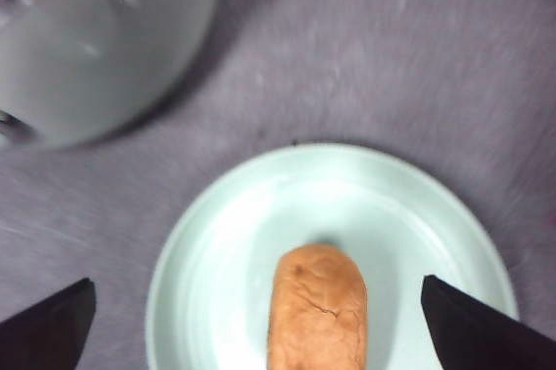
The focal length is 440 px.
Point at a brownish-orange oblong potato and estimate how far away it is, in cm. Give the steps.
Location: (316, 338)
Opposite edges: (269, 333), (366, 333)
Apparent size = 366 - 269 = 97 px
True size: about 4.7 cm
Distance from the camera = focal length * true size / apparent size = 440 * 4.7 / 97 = 21.3 cm
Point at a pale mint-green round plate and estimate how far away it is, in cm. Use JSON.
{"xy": [360, 200], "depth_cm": 26.9}
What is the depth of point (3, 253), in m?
0.324
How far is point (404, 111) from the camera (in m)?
0.286
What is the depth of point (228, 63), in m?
0.322
